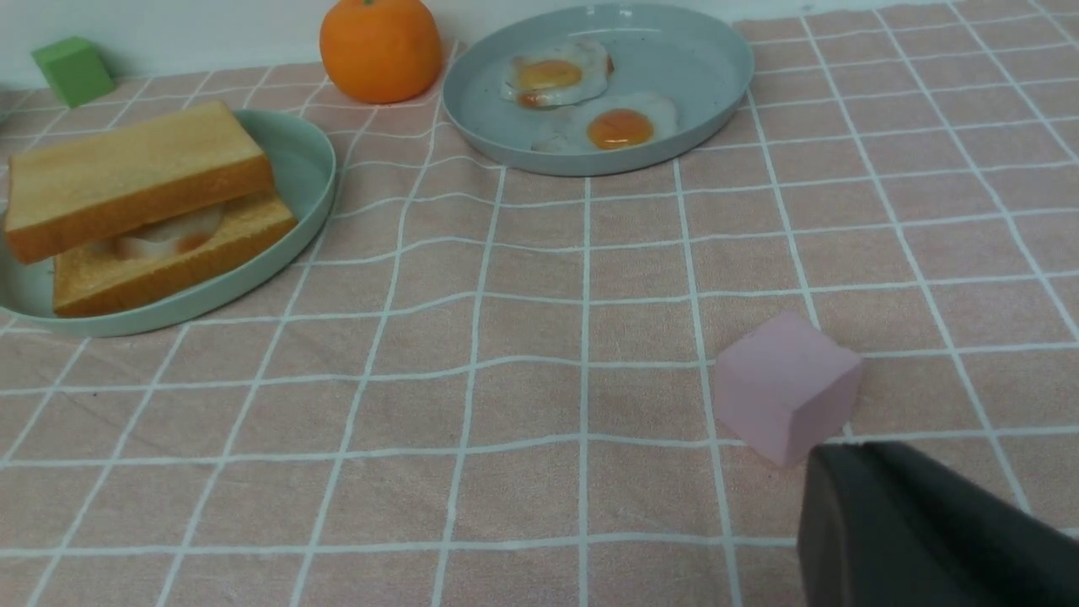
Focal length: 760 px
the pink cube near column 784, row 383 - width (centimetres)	4.9
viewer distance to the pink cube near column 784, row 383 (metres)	0.251
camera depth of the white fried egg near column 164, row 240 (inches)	14.7
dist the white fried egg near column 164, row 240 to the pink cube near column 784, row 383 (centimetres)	29.9
